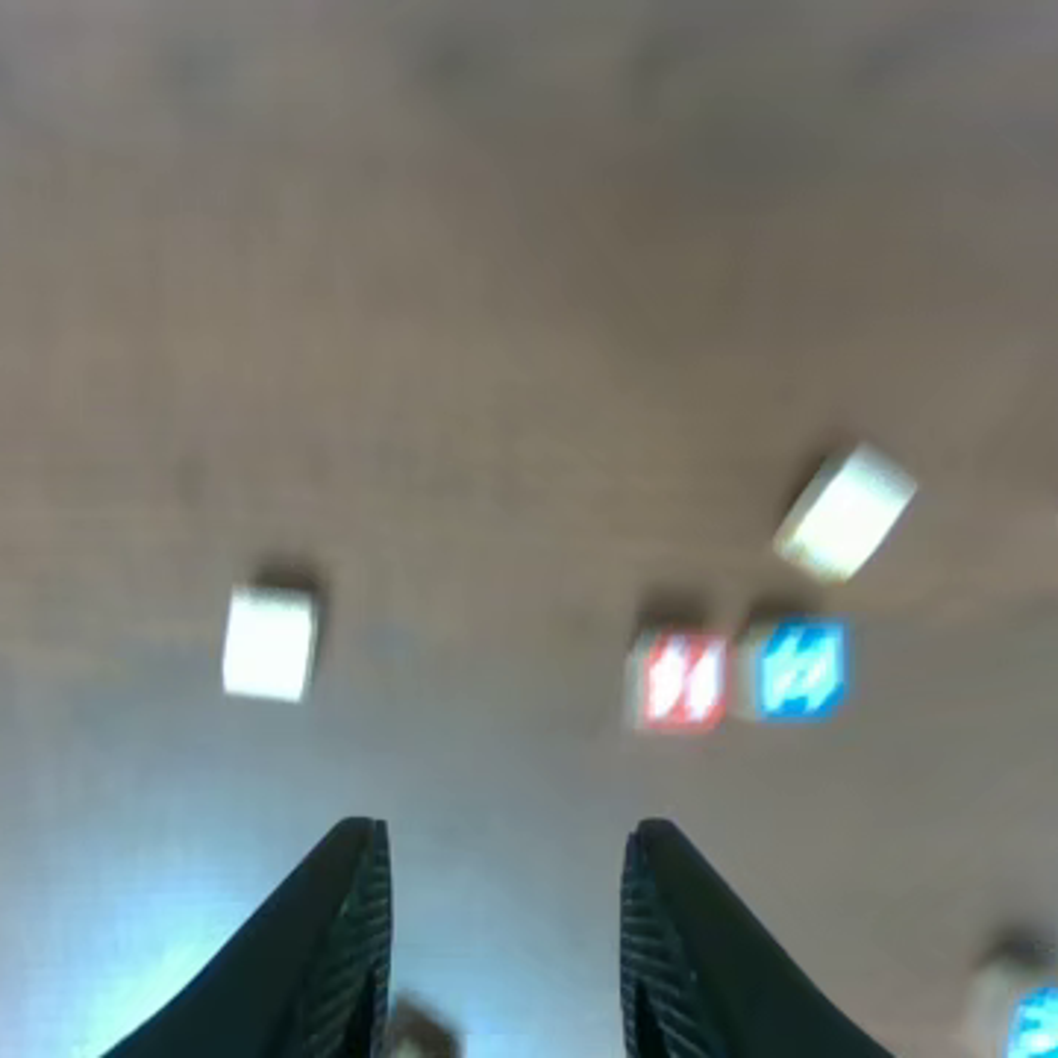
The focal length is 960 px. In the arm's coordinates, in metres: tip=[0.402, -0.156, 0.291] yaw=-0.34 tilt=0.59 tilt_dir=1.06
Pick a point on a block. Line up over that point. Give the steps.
Block: pixel (853, 501)
Where the gripper would land: (414, 699)
Offset right in the picture ≈ 0.172 m
Offset up in the picture ≈ 0.080 m
Picture right, in the arm's axes = (cos(yaw), sin(yaw)) = (cos(-0.34), sin(-0.34)) = (0.943, -0.333)
Picture up, in the arm's axes = (-sin(yaw), cos(yaw)) = (0.333, 0.943)
Move = offset right · picture right + offset up · picture up = 0.172 · (0.943, -0.333) + 0.080 · (0.333, 0.943) = (0.189, 0.018) m
New position = tip + move = (0.402, -0.156) + (0.189, 0.018) = (0.591, -0.138) m
Distance to move = √(0.189² + 0.018²) = 0.190 m
Already lined up (within 0.02 m)? 0.190 ≥ 0.02, so no
